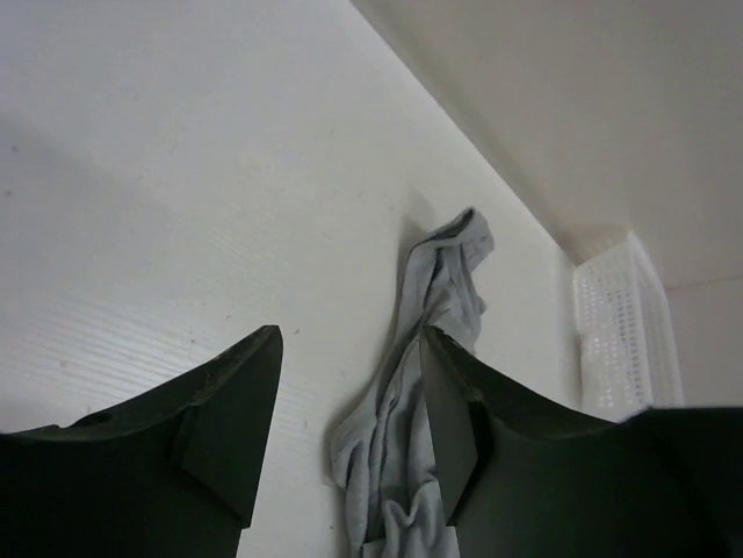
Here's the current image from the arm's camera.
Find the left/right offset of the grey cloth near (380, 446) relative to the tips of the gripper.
Right 18 millimetres.
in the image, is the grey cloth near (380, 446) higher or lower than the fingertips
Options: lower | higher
lower
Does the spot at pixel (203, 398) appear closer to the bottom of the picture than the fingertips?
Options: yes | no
yes
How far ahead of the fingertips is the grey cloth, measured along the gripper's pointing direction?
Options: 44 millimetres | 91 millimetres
44 millimetres
